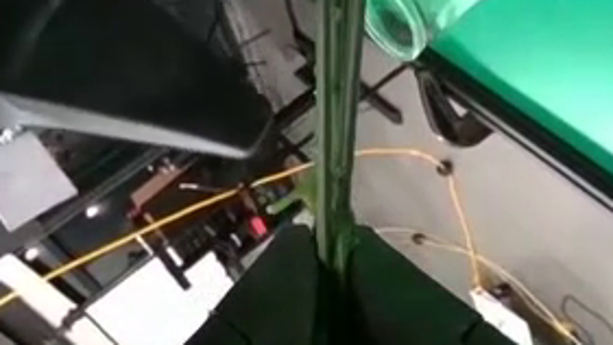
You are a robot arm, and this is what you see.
Tell me the distance from the viewpoint to the point at (x=465, y=5). Measure in inches.

13.1

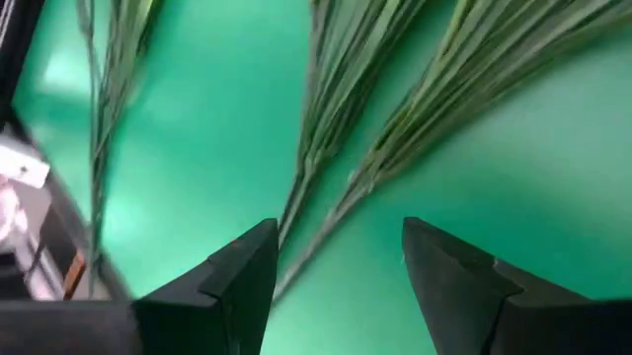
Tell me the distance from the viewpoint to the point at (x=627, y=69). Measure in inches.

3.9

